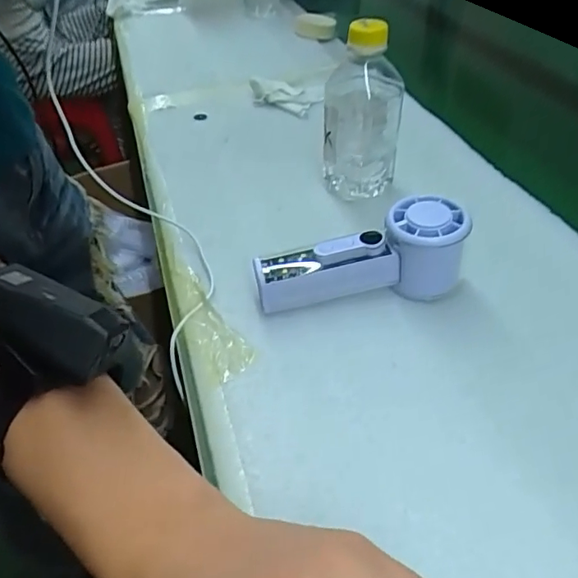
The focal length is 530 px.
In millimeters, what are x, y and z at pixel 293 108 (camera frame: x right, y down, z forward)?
(5, -218, 642)

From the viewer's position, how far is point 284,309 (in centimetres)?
38.4

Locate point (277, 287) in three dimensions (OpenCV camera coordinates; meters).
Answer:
(-0.008, -0.001, 0.369)

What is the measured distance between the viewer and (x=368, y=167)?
18.33 inches

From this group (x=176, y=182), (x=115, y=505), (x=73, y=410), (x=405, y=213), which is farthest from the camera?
(x=176, y=182)

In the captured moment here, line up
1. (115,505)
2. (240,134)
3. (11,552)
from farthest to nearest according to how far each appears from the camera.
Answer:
(11,552) > (240,134) > (115,505)

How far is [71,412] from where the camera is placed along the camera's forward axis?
0.248m

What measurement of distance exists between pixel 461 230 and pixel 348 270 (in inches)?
3.13

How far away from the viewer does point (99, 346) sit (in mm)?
227

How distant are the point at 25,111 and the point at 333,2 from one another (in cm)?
77.4

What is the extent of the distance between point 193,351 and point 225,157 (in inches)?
16.61

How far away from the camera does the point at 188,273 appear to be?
415mm

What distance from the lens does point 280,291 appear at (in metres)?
0.373

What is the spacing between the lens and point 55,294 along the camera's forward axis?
0.776ft

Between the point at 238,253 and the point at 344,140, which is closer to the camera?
the point at 344,140

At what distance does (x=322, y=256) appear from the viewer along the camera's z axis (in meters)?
0.364

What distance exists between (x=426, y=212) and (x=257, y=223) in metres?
0.517

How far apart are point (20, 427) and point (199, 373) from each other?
127mm

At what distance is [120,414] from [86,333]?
54 mm

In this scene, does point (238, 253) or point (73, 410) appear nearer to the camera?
point (73, 410)

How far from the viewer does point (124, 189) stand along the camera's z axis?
1203 millimetres

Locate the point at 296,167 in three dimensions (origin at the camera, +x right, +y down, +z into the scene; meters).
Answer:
(0.011, -0.172, 0.753)

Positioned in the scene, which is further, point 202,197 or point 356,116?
point 202,197
